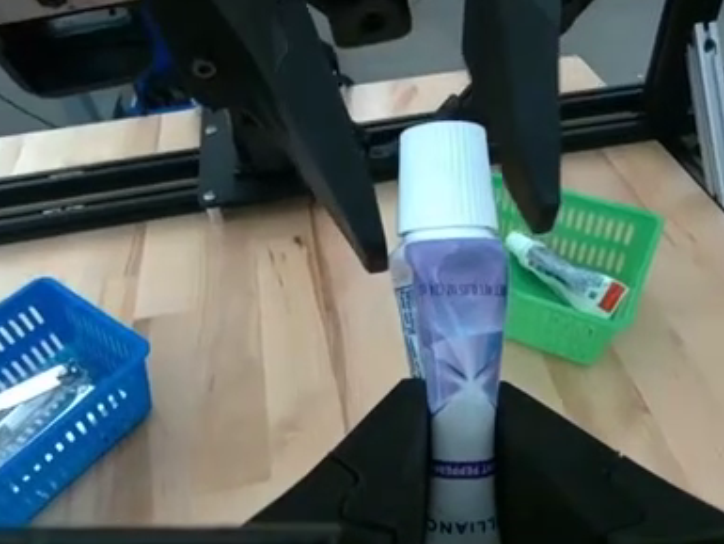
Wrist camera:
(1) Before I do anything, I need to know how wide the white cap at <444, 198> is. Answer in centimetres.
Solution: 1.4 cm.
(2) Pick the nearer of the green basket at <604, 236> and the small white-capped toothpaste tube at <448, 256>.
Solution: The small white-capped toothpaste tube.
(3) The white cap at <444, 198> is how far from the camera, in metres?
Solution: 0.093 m.
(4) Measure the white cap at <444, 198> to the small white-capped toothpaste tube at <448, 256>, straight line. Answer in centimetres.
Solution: 1.0 cm.
